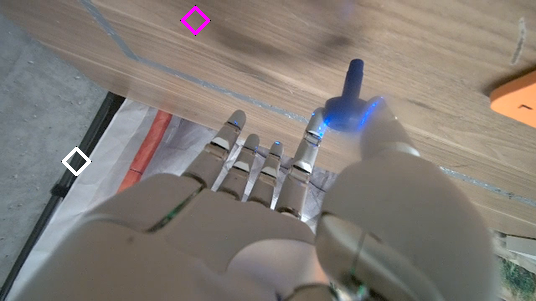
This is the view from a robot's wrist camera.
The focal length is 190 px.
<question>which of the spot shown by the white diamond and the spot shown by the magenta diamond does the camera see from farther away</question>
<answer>spot shown by the white diamond</answer>
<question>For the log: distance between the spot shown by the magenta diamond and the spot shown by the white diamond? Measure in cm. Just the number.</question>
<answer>53.9</answer>
